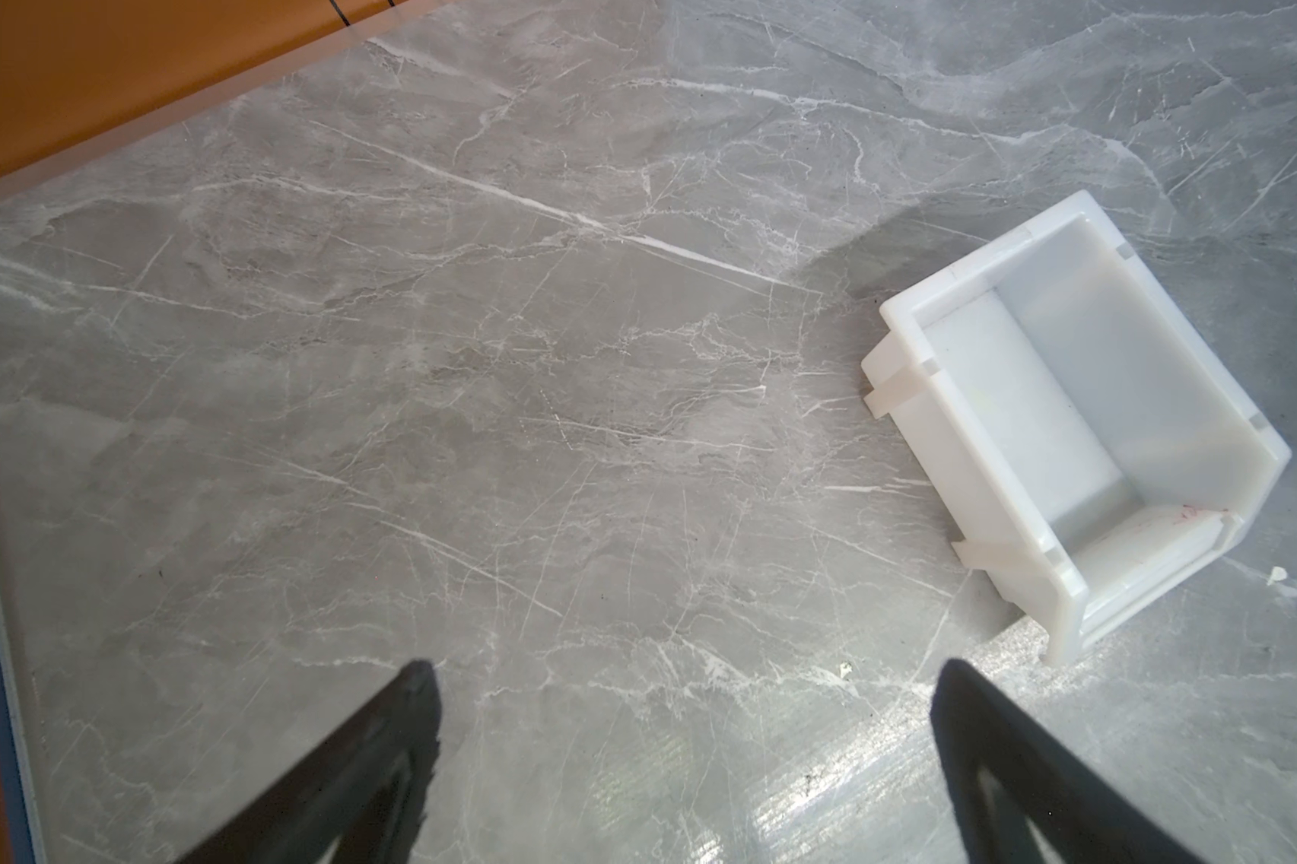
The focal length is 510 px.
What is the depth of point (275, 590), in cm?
29.2
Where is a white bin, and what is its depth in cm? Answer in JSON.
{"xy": [1101, 456], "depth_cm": 30.0}
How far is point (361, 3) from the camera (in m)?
0.403
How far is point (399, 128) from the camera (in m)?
0.361
